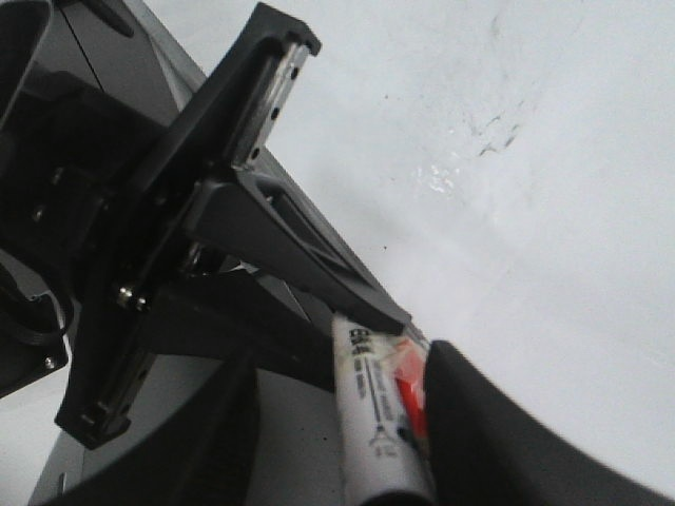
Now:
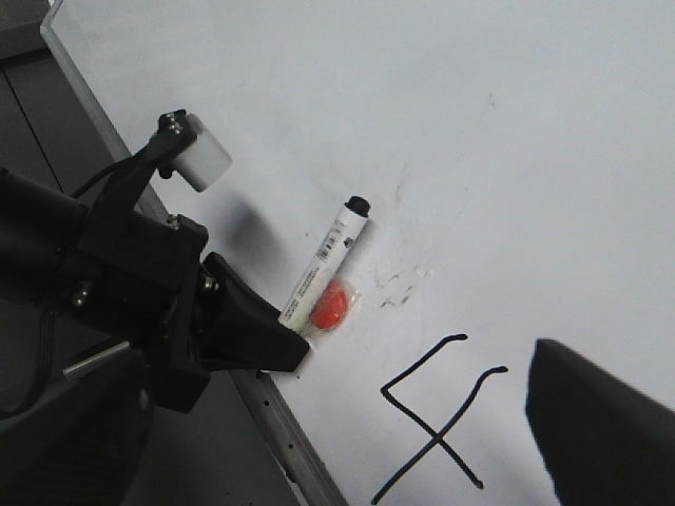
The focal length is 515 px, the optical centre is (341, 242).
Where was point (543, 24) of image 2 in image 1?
out of view
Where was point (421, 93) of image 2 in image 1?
out of view
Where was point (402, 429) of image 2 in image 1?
[512, 281]
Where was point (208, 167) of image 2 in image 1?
moved
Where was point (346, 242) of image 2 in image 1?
moved
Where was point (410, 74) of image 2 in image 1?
out of view
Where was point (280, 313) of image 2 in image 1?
moved
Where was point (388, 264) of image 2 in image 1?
[486, 106]
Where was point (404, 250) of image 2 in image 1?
[505, 87]
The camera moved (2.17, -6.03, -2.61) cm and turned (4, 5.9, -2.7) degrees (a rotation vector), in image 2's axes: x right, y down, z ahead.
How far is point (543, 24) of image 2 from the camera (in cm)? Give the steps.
Match in image 1: out of view, so can't triangulate
Depth ≈ 27.6 cm
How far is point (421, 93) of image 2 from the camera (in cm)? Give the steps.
Match in image 1: out of view, so can't triangulate
Depth ≈ 31.5 cm
